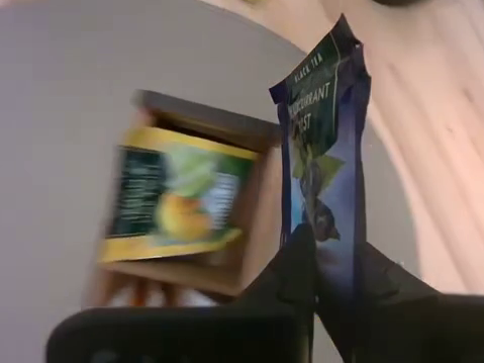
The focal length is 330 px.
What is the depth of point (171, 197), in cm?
16.7
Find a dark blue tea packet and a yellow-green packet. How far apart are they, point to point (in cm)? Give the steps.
Dark blue tea packet: pixel (321, 95), depth: about 9.5 cm
Yellow-green packet: pixel (184, 171), depth: about 16.9 cm
Difference in the image plane: about 6.6 cm
Depth difference = 16.9 - 9.5 = 7.4 cm
Straight-line distance = sqrt(difference in the image plane^2 + depth difference^2) = sqrt(6.6^2 + 7.4^2) = 9.9 cm
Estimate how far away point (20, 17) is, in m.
0.200
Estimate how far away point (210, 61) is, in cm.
21.3
